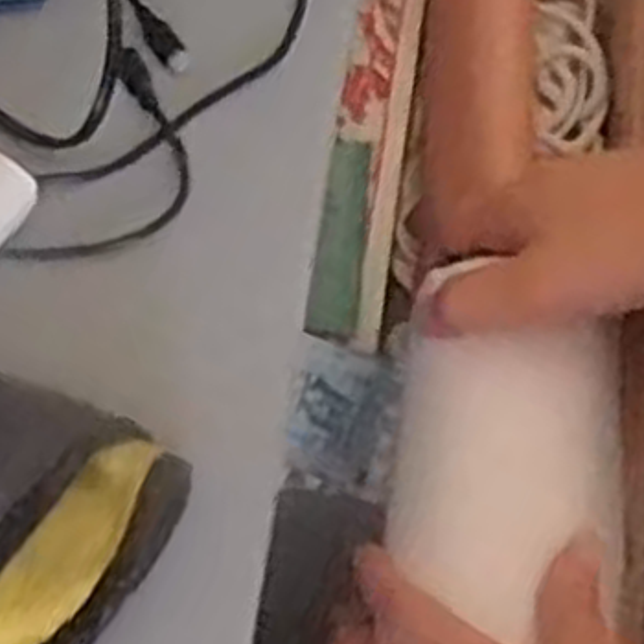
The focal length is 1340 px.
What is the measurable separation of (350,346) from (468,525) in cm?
11.1

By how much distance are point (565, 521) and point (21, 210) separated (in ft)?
0.661

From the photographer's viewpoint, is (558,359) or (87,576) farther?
(558,359)

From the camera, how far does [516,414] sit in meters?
0.463

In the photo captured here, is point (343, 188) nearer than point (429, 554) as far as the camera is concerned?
No

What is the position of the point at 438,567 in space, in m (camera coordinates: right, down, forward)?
(0.037, 0.079, 0.449)

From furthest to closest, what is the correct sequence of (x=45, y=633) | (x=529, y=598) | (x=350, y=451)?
(x=350, y=451)
(x=529, y=598)
(x=45, y=633)

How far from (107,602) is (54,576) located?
0.017 metres

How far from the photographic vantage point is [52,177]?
452 mm

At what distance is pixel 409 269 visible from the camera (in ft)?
1.931

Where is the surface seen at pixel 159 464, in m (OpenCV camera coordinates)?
(-0.048, 0.042, 0.400)

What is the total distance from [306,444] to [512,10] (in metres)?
0.219

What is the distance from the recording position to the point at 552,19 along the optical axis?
0.609 m

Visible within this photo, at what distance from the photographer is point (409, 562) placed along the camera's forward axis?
1.490ft

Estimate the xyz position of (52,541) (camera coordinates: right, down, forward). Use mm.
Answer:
(-76, 62, 379)

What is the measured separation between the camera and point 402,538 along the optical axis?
461mm

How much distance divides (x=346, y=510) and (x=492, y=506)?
2.83 inches

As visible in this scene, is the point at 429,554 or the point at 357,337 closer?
the point at 429,554

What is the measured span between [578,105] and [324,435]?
0.192 meters

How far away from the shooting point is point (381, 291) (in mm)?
557

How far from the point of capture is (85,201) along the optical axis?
1.474 ft

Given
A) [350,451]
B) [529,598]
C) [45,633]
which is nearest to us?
[45,633]

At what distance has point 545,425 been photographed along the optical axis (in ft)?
1.503
